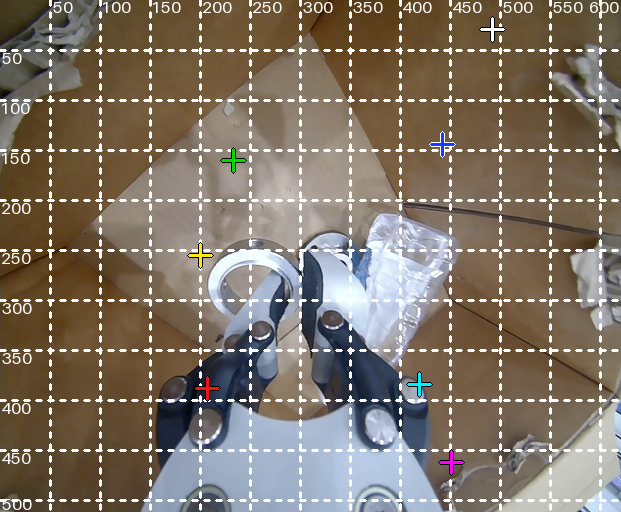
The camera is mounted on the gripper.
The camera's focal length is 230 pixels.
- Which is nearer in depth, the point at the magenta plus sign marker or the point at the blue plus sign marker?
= point at the blue plus sign marker
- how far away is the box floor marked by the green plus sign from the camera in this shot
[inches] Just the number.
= 6.9
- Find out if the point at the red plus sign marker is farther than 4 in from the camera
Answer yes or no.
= no
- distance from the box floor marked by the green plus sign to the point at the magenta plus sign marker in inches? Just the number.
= 11.4
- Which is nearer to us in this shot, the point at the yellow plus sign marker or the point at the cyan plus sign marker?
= point at the cyan plus sign marker
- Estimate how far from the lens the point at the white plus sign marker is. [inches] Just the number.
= 2.7
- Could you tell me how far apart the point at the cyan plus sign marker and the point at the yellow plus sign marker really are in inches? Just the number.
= 6.9
